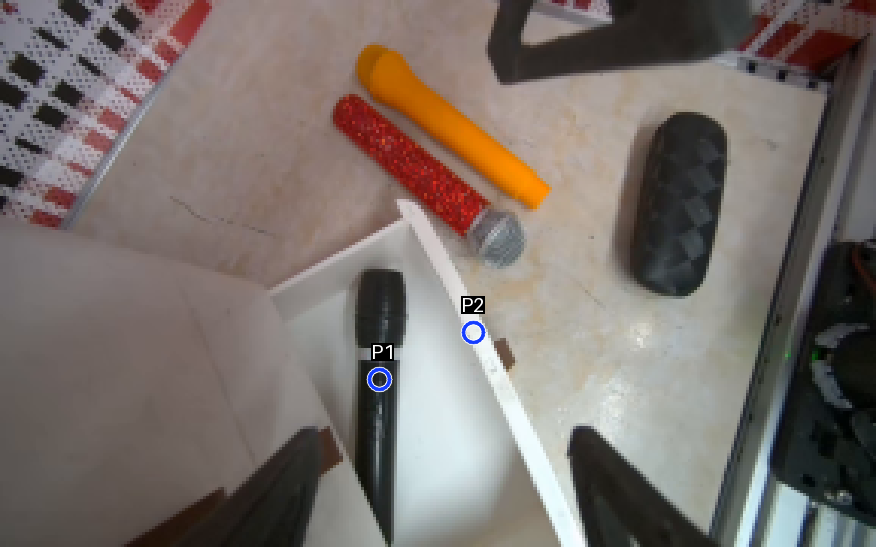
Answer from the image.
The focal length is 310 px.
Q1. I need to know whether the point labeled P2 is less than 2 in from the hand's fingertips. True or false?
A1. False.

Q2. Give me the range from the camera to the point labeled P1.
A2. Roughly 9.6 in.

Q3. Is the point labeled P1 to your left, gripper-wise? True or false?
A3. True.

